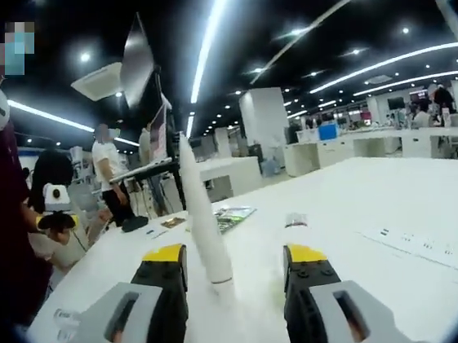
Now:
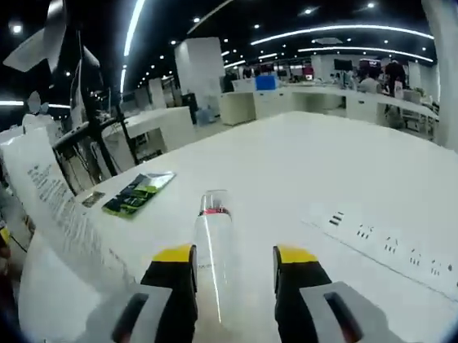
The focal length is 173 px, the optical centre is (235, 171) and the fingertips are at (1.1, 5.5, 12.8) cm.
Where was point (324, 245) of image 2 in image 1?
[373, 248]
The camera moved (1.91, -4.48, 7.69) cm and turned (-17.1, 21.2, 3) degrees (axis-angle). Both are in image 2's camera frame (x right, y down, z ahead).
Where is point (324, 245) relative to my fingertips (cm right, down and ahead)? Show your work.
In image 1: (373, 248)
Lens distortion: too large to triangulate
Estimated depth ~ 15.7 cm
Right of the camera ~ 9.7 cm
Down from the camera ~ 8.0 cm
Offset = (right, down, depth) - fingertips = (9.7, 8.0, 15.7) - (1.1, 5.5, 12.8) = (8.6, 2.5, 2.9) cm
If I closed now, would that point be between the fingertips? no
